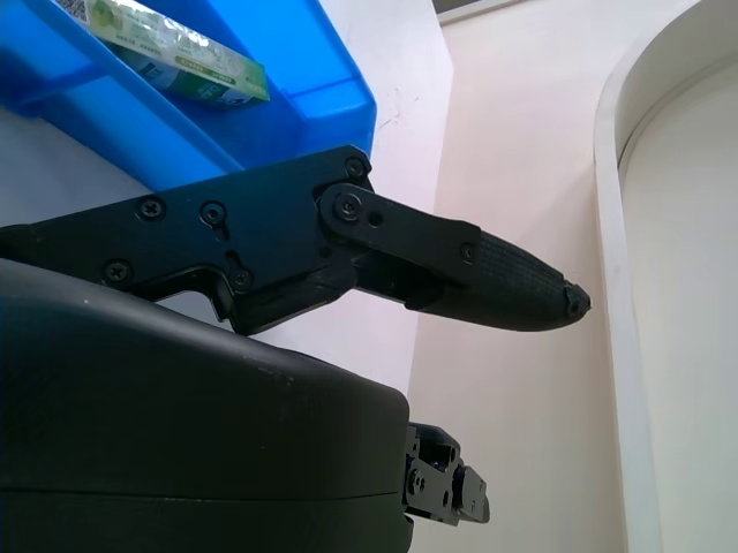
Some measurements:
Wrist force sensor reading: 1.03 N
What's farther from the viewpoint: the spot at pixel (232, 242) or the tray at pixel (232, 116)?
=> tray at pixel (232, 116)
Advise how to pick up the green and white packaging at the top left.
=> Reach in from above and grip it gently across its narrow side, keeping the fingers clear of the container's walls.
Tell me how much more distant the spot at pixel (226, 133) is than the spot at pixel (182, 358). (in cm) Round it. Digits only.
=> 25
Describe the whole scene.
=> A black robotic hand with jointed, screwed-together fingers reaches across a pale surface. A bright blue plastic container at the top left holds packaging with green and white colouring, and a white object with a curved raised rim is on the right.
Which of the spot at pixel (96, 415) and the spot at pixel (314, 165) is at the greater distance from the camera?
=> spot at pixel (314, 165)
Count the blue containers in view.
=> One
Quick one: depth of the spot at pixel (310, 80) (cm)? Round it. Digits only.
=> 35
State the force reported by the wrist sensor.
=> 1.03 N
